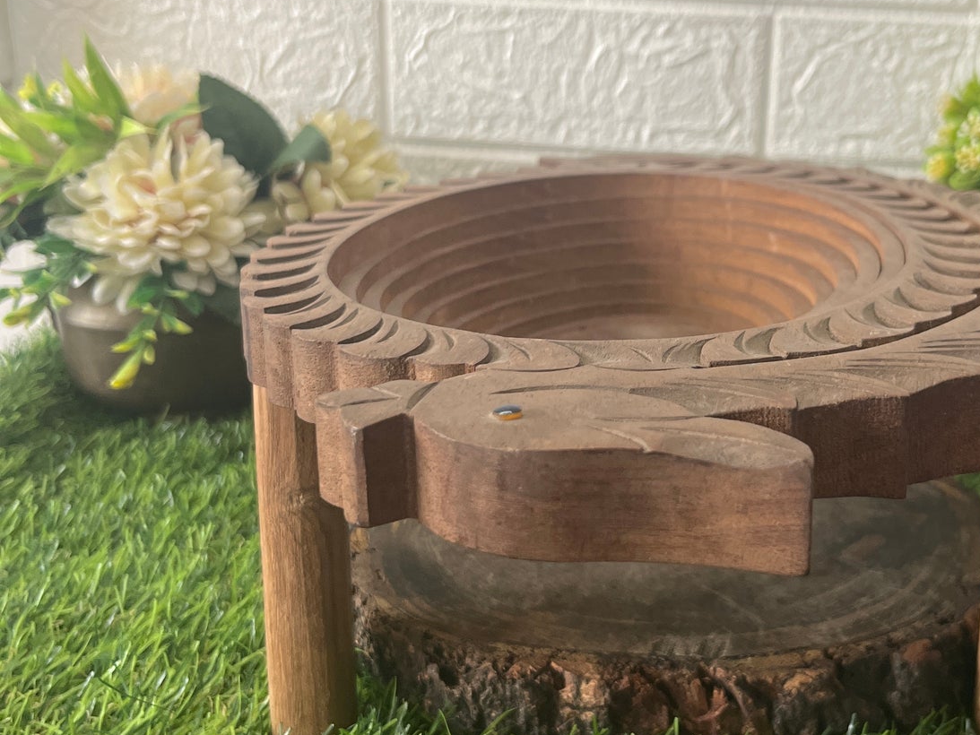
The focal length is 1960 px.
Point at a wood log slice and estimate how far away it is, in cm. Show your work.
Position in the image: (684, 627)
Opposite edges: (358, 643), (975, 617)
Size in pixels = sqrt((975 - 358)^2 + (643 - 617)^2) = 618 px
Real size: about 17.9 cm
Distance from the camera = focal length * real size / size in pixels = 1960 * 17.9 / 618 = 56.8 cm
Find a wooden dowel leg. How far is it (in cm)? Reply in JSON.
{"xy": [301, 583], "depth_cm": 53.9}
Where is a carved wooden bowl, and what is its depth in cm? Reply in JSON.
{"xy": [665, 353], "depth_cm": 52.4}
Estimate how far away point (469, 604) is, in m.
0.580
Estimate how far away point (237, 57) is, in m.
0.916
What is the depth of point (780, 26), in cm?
88.5
